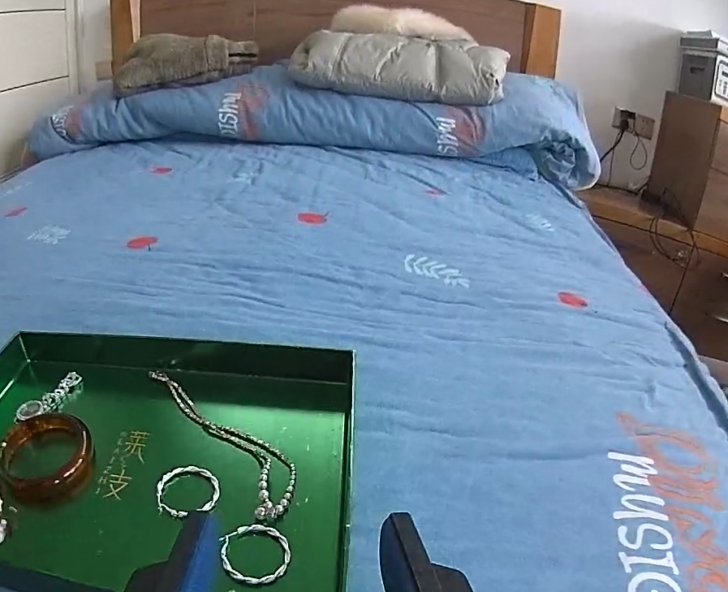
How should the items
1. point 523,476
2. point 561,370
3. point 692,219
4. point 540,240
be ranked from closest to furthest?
1. point 523,476
2. point 561,370
3. point 540,240
4. point 692,219

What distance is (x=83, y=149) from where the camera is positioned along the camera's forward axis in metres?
1.24

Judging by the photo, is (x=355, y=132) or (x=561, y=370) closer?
(x=561, y=370)

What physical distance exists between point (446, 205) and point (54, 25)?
1700 mm

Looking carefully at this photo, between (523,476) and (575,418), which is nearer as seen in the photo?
(523,476)

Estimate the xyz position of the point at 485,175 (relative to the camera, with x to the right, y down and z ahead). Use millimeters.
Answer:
(295, -296, 1165)

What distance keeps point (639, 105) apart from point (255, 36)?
1374 millimetres

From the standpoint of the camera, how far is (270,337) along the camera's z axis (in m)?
0.45

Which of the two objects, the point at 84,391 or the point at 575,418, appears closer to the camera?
the point at 84,391

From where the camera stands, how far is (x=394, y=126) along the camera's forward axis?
120.3 cm

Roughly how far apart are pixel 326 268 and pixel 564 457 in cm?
35.6

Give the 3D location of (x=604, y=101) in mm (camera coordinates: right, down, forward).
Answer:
(878, -737, 1583)

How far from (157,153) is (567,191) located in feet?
3.42

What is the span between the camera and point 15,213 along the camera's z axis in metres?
0.76

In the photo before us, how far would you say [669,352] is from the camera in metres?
0.53

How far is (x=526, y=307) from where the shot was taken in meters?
0.57

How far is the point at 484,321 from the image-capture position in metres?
0.53

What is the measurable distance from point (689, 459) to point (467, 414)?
216 millimetres

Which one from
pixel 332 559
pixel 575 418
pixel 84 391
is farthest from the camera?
pixel 575 418

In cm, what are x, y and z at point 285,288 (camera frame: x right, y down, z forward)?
(-8.6, -0.9, 54.8)

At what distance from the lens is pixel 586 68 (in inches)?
60.54

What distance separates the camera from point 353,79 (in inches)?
46.03

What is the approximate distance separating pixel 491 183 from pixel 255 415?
3.002 ft
